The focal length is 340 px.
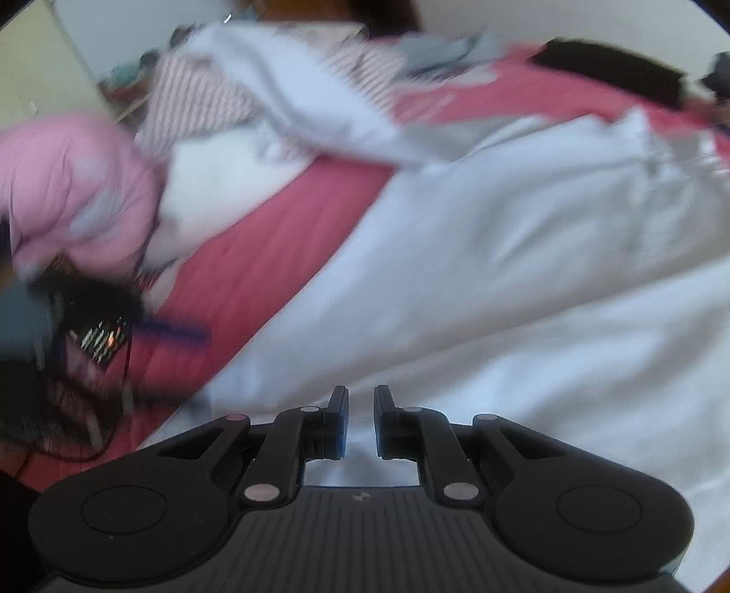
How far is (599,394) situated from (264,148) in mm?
388

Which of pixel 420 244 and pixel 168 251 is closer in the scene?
pixel 420 244

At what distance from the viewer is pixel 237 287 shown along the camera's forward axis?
0.937ft

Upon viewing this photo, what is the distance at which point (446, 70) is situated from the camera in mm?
477

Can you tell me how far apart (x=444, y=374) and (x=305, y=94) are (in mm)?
348

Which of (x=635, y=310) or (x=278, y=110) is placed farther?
(x=278, y=110)

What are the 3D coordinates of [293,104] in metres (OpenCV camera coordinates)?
(-0.079, -0.241, 0.339)

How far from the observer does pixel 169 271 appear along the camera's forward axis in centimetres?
34.1

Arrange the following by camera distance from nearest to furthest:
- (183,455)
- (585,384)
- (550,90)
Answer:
(183,455), (585,384), (550,90)

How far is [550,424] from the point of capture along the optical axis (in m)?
0.152

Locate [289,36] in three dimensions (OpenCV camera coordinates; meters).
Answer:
(-0.094, -0.362, 0.330)

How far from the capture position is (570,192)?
0.235m

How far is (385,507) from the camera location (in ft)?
0.178

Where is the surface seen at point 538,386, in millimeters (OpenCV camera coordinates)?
(99, 43, 167)

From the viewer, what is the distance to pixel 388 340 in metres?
0.214

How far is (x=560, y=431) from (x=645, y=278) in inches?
5.07

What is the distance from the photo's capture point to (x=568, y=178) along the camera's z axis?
24.4 centimetres

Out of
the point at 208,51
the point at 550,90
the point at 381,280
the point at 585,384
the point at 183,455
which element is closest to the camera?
the point at 183,455

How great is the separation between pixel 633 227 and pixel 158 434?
0.402 metres

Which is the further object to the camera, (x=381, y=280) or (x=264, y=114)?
(x=264, y=114)

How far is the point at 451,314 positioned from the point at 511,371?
5.4 cm

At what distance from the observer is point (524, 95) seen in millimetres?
361
